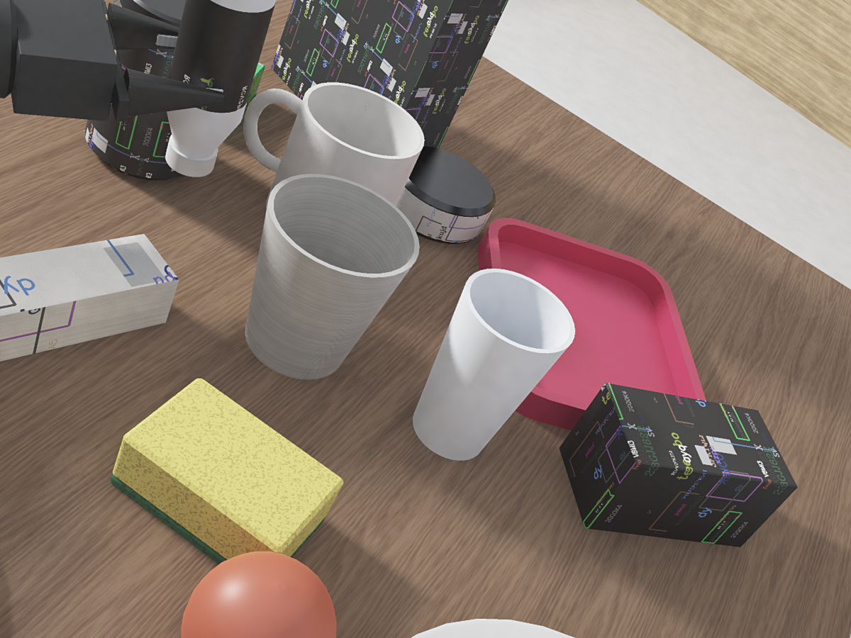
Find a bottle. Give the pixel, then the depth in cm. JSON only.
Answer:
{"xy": [218, 63], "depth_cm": 57.7}

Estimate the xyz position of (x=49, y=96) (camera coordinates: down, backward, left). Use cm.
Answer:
(-11.7, -54.5, 19.7)

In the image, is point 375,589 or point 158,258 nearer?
point 375,589

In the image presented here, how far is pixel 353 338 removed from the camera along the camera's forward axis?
613mm

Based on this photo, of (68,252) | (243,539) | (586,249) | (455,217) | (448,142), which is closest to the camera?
(243,539)

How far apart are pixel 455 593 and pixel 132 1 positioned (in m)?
0.40

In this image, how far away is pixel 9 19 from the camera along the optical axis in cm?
52.9

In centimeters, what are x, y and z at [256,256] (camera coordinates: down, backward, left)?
(-4.2, -69.5, 11.3)

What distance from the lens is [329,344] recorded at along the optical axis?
1.981ft

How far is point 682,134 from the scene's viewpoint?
323.7 cm

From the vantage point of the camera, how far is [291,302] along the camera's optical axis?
581 millimetres

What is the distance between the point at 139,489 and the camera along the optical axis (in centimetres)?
51.0

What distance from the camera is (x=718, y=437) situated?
0.64 m

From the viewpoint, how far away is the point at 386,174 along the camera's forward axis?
27.12 inches

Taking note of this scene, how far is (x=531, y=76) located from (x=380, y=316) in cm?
254.5

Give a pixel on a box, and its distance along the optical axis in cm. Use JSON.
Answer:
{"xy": [674, 467], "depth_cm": 59.7}

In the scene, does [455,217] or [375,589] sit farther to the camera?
[455,217]

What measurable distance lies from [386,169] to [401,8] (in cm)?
15.2

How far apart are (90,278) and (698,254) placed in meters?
0.57
